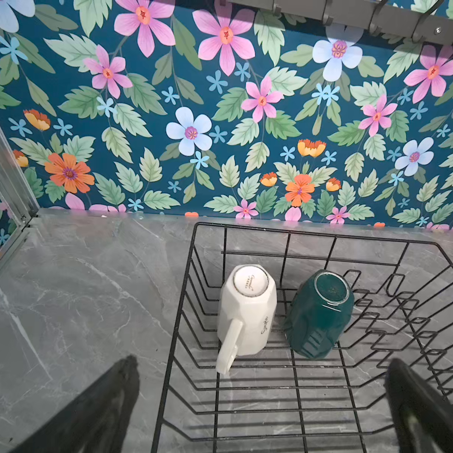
Prompt: If the white mug located at 247,308 and the green mug located at 320,310 swapped places, on which side of the white mug located at 247,308 would the green mug located at 320,310 then be in the image, right or left?
A) right
B) left
Response: B

Prompt: Suppose a toss meant for the green mug located at 320,310 hit the white mug located at 247,308 instead. Did it go wide to the left or right of the target, as seen by the camera?
A) right
B) left
Response: B

